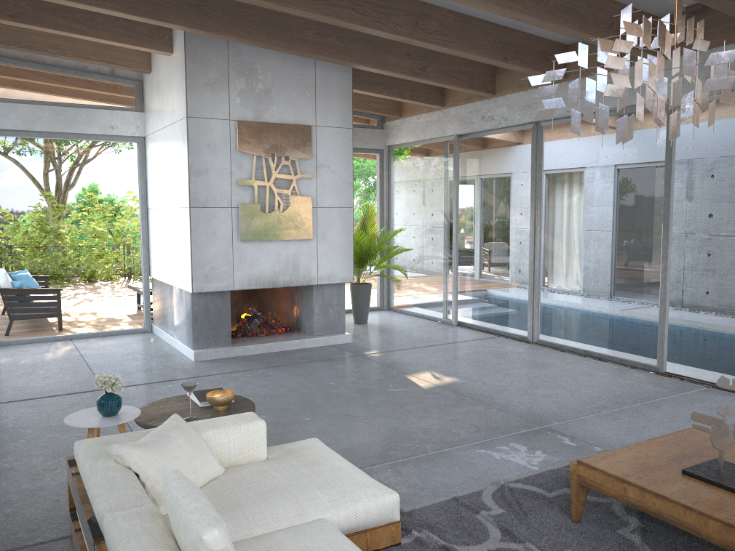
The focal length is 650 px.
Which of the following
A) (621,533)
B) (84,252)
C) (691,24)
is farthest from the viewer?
(84,252)

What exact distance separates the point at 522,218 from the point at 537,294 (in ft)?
3.25

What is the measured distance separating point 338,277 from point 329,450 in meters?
4.42

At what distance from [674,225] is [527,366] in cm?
557

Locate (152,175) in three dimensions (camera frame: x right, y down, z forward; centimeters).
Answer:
(-283, -132, 848)

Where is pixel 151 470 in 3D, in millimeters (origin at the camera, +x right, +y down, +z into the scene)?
(-978, 885, 2923)

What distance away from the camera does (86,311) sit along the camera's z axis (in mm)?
8582

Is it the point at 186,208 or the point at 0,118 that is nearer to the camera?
the point at 186,208

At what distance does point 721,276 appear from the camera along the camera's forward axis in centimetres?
1025

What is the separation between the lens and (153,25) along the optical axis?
713cm

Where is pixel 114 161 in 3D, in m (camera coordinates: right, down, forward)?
(-3.37, -1.53, 8.60)

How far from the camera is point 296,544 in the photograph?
261 cm

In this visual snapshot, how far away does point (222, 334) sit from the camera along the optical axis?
24.5 ft

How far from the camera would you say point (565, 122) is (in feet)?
24.7

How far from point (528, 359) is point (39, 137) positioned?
21.5ft

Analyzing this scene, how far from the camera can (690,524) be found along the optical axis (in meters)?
2.83

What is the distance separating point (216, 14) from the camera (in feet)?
21.0

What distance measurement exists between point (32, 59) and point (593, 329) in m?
7.55

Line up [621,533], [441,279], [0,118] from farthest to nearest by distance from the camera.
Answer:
[441,279] → [0,118] → [621,533]

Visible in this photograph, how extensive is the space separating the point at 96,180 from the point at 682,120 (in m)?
7.76

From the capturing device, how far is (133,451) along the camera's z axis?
9.65 feet

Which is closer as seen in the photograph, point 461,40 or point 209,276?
point 461,40
